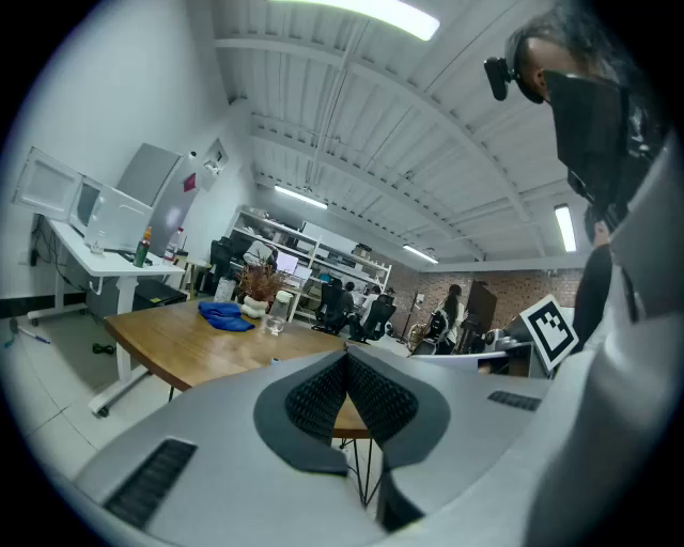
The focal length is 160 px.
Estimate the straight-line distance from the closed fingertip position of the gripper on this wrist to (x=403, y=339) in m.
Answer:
5.329

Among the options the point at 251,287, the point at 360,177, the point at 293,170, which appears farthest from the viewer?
the point at 293,170

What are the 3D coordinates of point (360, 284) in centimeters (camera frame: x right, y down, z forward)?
(44.0, 29.7, 420.1)

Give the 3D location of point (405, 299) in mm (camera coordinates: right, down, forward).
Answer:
(1965, 839, 4924)

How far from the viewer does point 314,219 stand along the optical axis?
4197 millimetres

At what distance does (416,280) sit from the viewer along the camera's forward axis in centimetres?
498.3

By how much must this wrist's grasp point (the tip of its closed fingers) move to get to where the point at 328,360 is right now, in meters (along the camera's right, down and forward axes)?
(-0.017, 0.000, -0.019)

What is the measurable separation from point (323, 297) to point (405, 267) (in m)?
3.116

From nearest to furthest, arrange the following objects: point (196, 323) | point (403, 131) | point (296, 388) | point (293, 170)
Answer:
point (296, 388), point (196, 323), point (403, 131), point (293, 170)

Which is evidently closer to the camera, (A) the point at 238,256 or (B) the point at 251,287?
(B) the point at 251,287

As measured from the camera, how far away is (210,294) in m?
2.378

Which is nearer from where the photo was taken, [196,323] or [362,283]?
[196,323]

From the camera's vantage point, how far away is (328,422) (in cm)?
7.7

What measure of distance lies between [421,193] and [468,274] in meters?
2.828

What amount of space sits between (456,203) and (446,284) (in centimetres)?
272.6

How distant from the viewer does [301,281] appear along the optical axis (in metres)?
2.963

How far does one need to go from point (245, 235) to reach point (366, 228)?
296.0 centimetres

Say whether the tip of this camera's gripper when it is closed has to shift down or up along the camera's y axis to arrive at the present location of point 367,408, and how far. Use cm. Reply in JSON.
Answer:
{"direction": "down", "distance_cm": 2.8}

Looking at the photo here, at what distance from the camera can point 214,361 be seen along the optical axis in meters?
0.278

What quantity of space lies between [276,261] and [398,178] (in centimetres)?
229.5

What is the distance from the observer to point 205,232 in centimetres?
211.9

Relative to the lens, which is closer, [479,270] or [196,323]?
[196,323]

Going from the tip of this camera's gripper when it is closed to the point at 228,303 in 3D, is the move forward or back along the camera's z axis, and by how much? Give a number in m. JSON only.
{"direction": "forward", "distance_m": 0.419}

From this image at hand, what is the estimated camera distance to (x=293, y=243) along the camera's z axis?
12.837 ft

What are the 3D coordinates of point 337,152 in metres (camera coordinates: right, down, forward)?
(-0.106, -1.911, 2.187)

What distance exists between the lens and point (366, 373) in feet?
0.275

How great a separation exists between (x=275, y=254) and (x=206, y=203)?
1.354 metres
